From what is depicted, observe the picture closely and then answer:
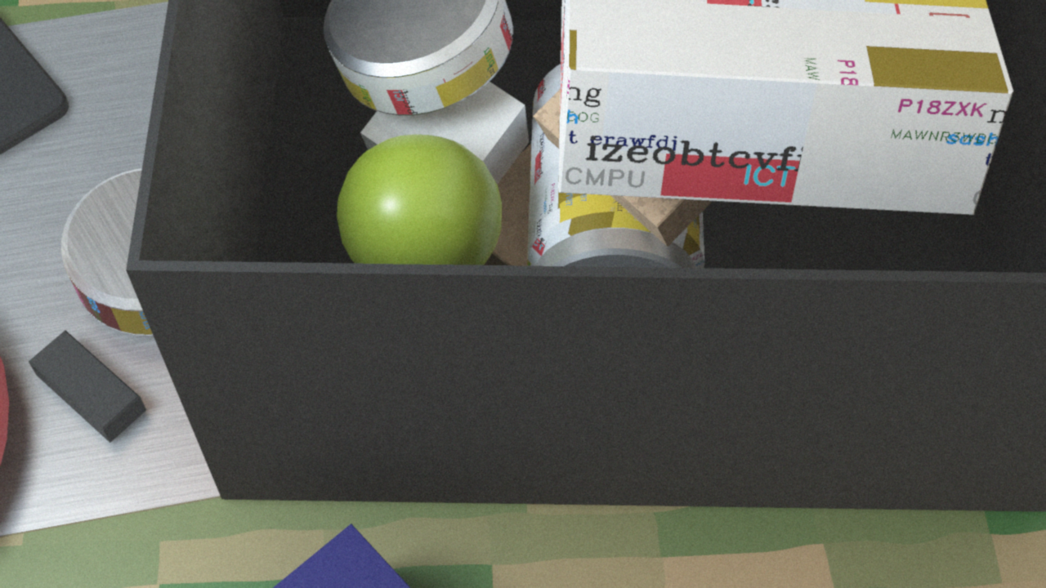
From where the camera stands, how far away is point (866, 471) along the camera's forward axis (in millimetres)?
756

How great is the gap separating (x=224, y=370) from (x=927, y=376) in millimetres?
288

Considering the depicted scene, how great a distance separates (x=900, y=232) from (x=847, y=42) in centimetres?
25.6

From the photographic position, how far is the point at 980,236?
0.87 m

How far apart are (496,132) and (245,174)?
0.14m

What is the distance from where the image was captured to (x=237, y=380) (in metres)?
0.68

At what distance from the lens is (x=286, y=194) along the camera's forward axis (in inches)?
34.69

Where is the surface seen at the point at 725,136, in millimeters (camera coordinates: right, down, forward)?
(78, -61, 633)

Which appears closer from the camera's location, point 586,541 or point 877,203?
point 877,203

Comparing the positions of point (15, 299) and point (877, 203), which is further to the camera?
point (15, 299)

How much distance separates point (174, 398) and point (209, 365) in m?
0.16

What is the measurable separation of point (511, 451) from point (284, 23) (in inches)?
12.87

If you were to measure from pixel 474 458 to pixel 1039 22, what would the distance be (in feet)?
1.15

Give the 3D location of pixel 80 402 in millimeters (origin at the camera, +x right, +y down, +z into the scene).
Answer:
(-217, 53, 805)

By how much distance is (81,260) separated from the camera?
824 millimetres

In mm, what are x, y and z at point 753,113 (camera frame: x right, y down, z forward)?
(88, -69, 625)

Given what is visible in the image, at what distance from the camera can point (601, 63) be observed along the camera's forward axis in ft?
2.02

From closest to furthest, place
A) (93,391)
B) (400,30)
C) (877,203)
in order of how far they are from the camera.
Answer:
(877,203) → (400,30) → (93,391)

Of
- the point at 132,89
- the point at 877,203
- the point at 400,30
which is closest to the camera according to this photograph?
the point at 877,203

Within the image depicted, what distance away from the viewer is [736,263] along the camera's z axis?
0.86 meters

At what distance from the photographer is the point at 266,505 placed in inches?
31.43

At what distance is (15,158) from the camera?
0.90 m

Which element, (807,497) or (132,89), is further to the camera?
(132,89)
